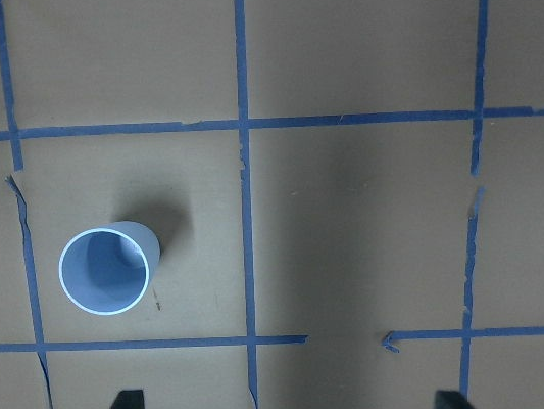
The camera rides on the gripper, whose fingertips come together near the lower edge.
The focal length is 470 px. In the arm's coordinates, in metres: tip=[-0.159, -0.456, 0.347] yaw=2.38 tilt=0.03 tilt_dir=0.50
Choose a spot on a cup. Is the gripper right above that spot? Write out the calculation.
Cup: pixel (108, 263)
Going straight down, the gripper lands at: (265, 238)
Error right in the picture: about -0.168 m
Error up in the picture: about -0.021 m
Picture right, in the arm's axes = (cos(yaw), sin(yaw)) = (cos(2.38), sin(2.38)) = (-0.724, 0.690)
Picture up, in the arm's axes = (-sin(yaw), cos(yaw)) = (-0.690, -0.724)
Move = error right * picture right + error up * picture up = -0.168 * (-0.724, 0.690) + (-0.021) * (-0.690, -0.724) = (0.136, -0.101) m
Target = tip + move = (-0.159, -0.456) + (0.136, -0.101) = (-0.023, -0.557) m
Length of the move = sqrt(0.136^2 + (-0.101)^2) = 0.169 m
Lined up (within 0.02 m)? 0.169 >= 0.02, so no
